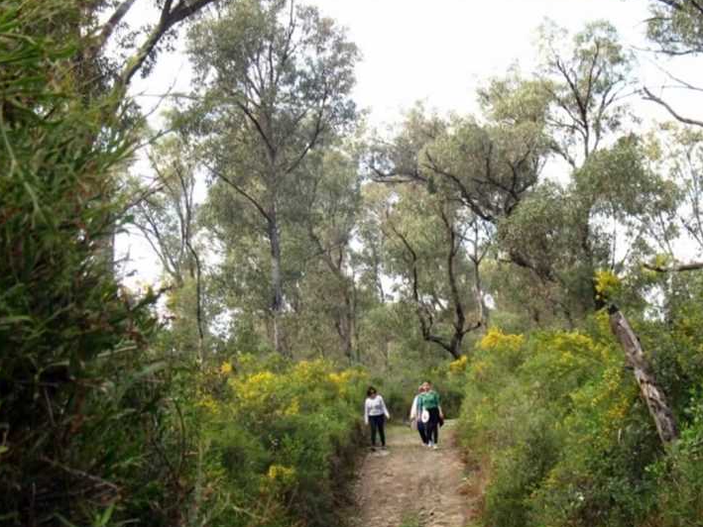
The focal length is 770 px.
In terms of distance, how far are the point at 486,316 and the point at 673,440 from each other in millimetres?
33061

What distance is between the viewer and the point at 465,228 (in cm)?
3561

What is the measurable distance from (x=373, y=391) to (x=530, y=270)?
1186 centimetres

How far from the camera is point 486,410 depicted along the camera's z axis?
14.4 metres

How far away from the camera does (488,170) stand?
25.8 metres

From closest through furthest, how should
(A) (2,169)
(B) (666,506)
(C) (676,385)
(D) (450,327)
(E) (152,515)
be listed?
(A) (2,169)
(E) (152,515)
(B) (666,506)
(C) (676,385)
(D) (450,327)

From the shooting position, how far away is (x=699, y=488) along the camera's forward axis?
598 cm

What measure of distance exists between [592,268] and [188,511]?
75.7 feet

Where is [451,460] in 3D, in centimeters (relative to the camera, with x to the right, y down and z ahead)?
(203, 399, 1569)

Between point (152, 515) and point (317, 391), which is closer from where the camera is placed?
point (152, 515)

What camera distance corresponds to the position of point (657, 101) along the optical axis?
1313 centimetres

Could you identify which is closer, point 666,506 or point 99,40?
point 99,40

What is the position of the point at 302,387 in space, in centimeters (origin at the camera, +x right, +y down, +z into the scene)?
(-104, 266, 1653)

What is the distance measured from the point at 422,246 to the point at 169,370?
3369 cm

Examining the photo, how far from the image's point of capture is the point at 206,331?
22.1 metres

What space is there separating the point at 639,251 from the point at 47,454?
997 inches

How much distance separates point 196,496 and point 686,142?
138 feet

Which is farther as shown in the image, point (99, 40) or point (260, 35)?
point (260, 35)

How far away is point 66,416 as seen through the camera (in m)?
1.49

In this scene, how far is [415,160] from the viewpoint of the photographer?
32338 mm

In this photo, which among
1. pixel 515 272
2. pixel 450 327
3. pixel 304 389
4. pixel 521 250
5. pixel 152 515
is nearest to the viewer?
pixel 152 515

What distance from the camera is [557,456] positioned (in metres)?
9.33

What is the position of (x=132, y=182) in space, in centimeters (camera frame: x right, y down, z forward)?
(-53, -20, 186)
